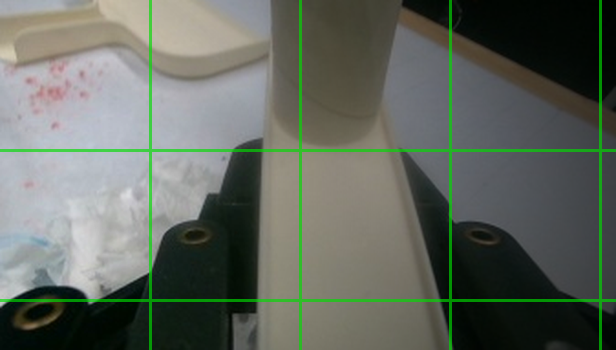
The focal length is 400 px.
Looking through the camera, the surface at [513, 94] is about 0.348 m away.
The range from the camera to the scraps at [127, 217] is 0.181 m.
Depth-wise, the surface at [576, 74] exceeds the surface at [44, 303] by 1.390 m.
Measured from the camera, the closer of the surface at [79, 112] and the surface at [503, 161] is the surface at [79, 112].
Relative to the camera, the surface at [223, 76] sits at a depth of 0.281 m.
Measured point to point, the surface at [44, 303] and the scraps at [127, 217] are 0.130 m apart.
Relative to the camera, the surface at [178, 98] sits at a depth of 0.254 m.
